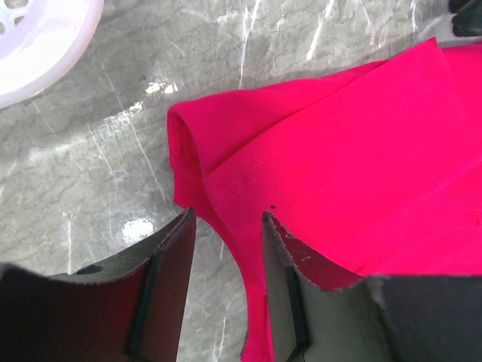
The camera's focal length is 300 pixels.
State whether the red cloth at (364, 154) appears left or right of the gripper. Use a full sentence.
The lateral correction needed for the red cloth at (364, 154) is to the right.

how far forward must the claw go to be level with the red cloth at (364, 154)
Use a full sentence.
The axial distance from the jaws to the red cloth at (364, 154) is 0.060 meters.

